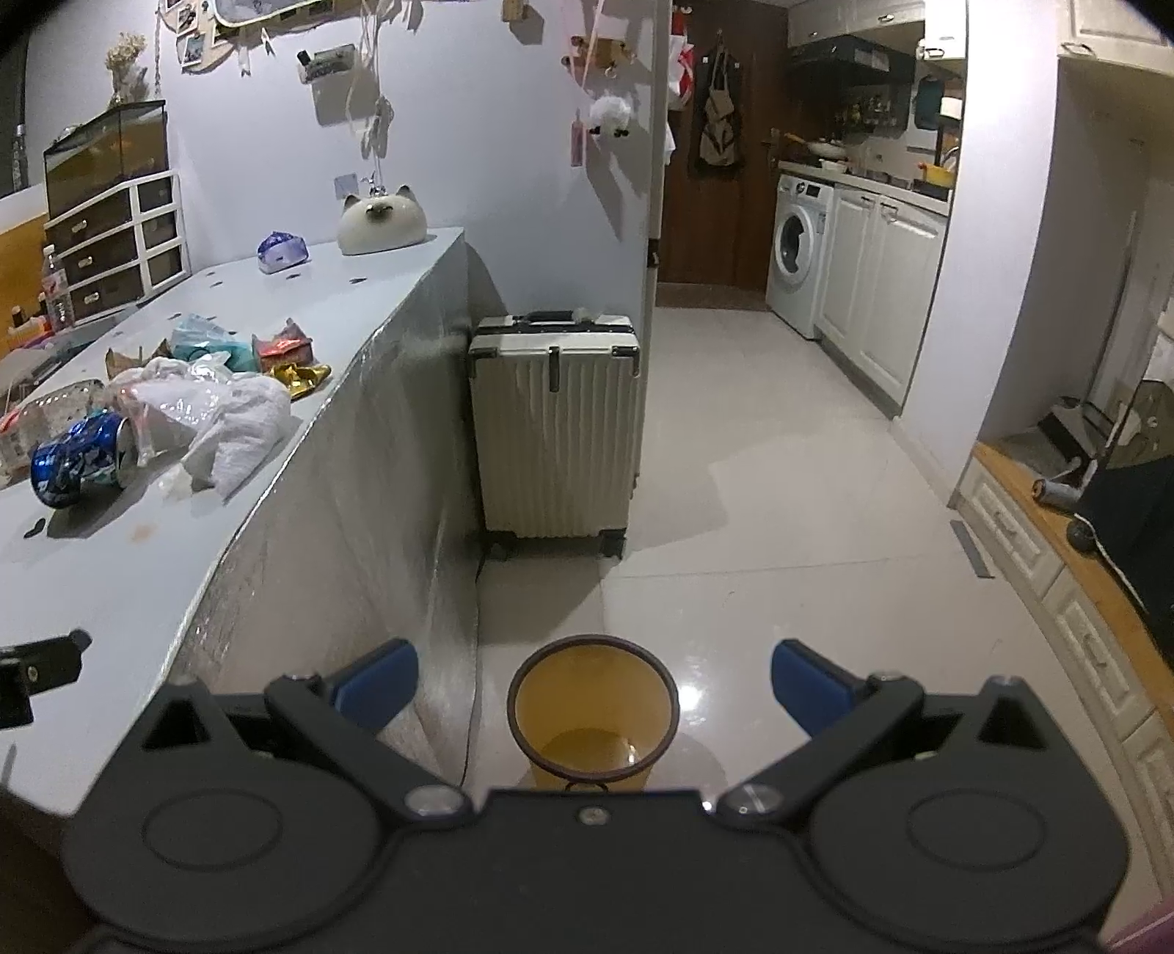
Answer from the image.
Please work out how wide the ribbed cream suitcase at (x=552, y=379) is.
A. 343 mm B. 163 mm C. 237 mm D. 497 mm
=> A.
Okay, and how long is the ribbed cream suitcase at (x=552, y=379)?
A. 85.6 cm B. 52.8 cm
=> B.
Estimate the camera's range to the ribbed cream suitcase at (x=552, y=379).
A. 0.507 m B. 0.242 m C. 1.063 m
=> C.
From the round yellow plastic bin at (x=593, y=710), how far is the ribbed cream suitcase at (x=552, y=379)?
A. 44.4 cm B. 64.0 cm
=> B.
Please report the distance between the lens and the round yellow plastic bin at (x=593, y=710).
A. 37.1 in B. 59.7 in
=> A.
